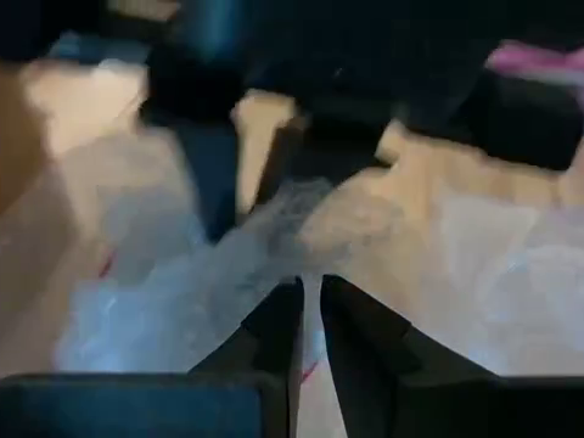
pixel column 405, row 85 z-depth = 2.8 inches
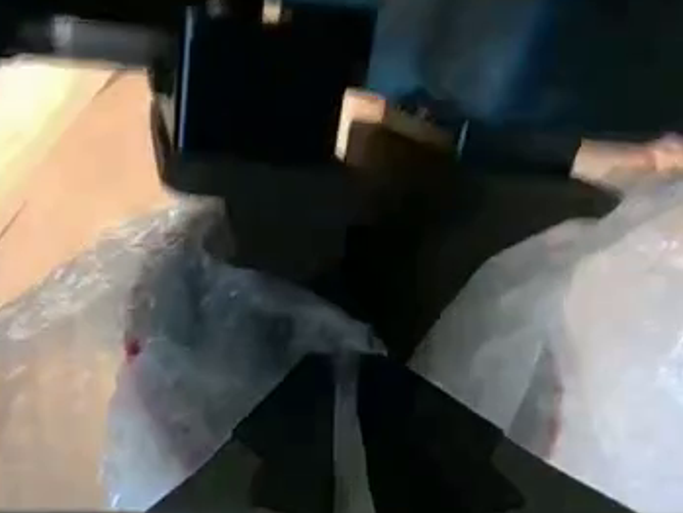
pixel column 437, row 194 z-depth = 4.4 inches
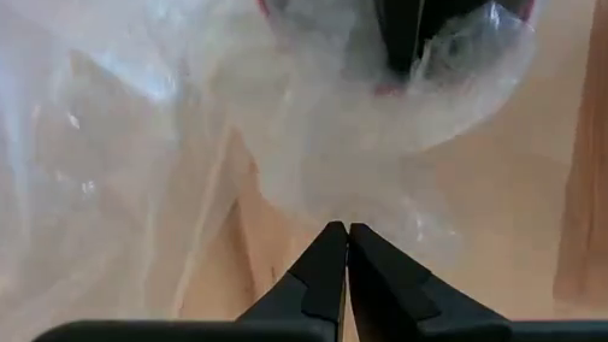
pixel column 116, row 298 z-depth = 7.4 inches
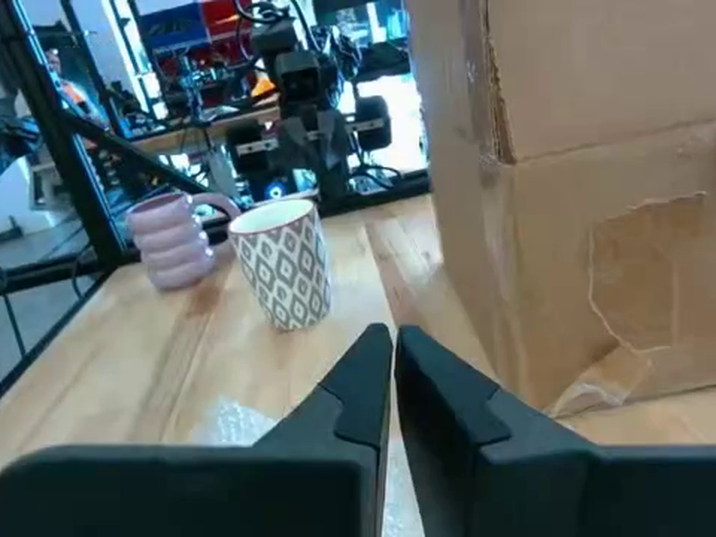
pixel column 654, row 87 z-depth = 8.2 inches
